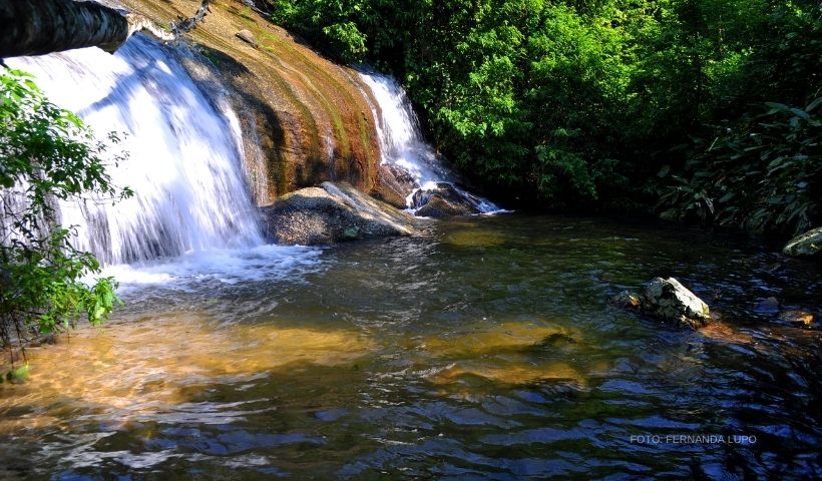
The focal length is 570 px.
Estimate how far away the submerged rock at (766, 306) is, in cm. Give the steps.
Endpoints: (754, 306), (779, 306)
Actual span ≈ 30.2 cm
Apparent span = 779 - 754 = 25 px
Depth = focal length * actual span / apparent span = 570 * 30.2 / 25 = 688.6 cm
